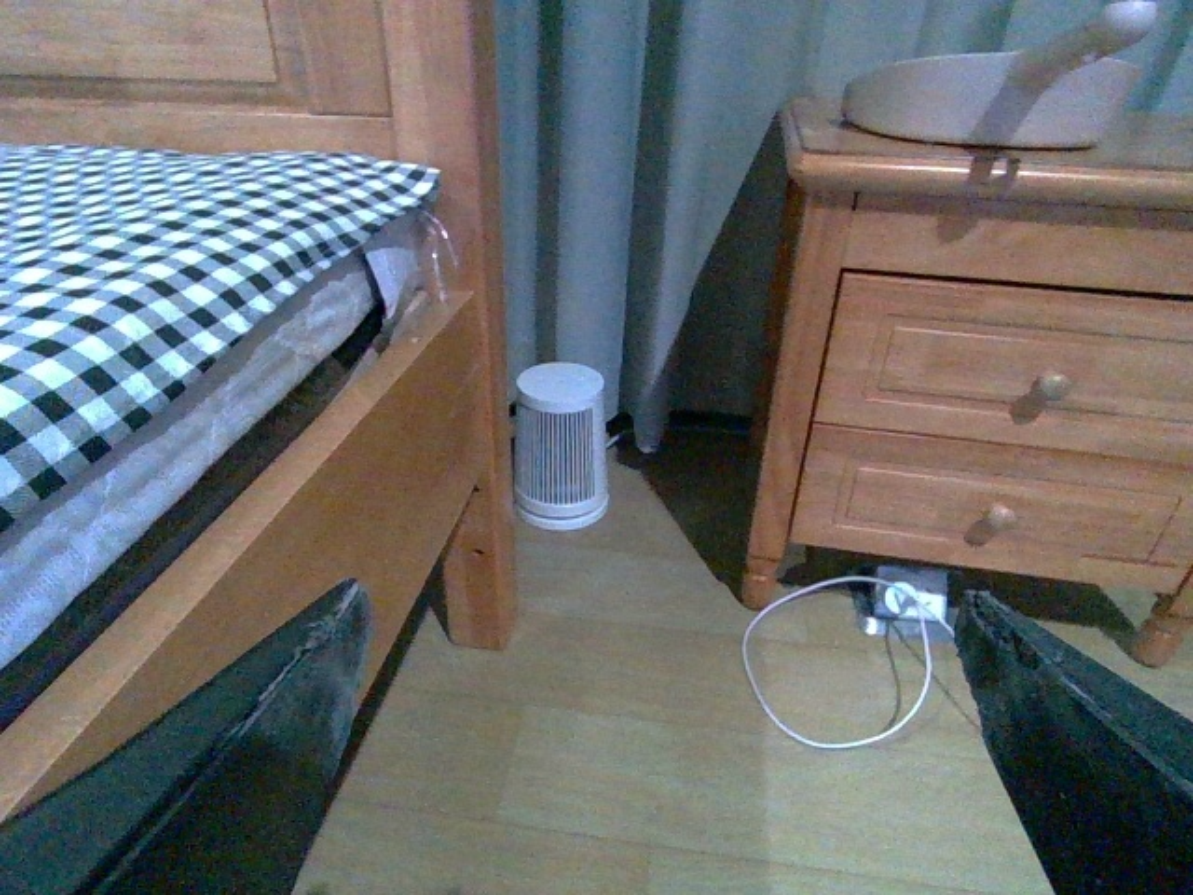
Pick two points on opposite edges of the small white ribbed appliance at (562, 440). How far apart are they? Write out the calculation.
Physical span ~ 22.2 cm
Opposite edges: (562, 362), (562, 530)
Apparent span = 530 - 362 = 168 px
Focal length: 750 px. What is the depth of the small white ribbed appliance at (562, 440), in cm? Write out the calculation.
Depth = focal length * physical span / apparent span = 750 * 22.2 / 168 = 99.1 cm
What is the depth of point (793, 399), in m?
0.701
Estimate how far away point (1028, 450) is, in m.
0.686
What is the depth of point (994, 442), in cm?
68.8
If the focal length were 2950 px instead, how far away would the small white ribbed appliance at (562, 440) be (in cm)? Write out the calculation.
Depth = focal length * physical span / apparent span = 2950 * 22.2 / 168 = 389.8 cm
